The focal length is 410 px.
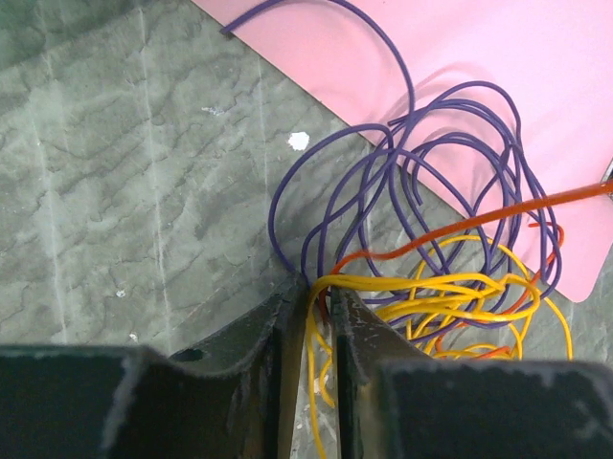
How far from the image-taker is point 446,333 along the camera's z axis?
183 mm

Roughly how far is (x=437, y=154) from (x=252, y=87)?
0.256ft

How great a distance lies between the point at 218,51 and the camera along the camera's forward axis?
0.427ft

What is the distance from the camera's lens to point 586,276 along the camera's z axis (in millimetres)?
210

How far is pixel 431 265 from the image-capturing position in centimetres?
16.6

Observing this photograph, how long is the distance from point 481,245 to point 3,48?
18.2 centimetres

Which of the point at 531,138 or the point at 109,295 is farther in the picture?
the point at 531,138

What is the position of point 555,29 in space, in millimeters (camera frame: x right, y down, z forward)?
(112, -90, 178)

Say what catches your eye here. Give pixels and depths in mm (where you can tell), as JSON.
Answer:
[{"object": "table", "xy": [72, 143], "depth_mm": 120}, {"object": "pink clipboard", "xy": [522, 57], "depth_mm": 173}, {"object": "yellow cable", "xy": [426, 282]}]

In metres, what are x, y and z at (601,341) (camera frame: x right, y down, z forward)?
(0.176, 0.067, 0.233)

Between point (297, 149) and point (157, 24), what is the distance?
0.056 meters

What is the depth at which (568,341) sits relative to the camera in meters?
0.217

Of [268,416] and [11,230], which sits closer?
[268,416]

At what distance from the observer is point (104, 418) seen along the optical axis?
32 millimetres

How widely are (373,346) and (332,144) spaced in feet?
0.285

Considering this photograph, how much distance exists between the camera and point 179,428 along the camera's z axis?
4.1 cm

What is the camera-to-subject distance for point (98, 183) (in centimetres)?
12.4

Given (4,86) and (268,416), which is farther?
(4,86)
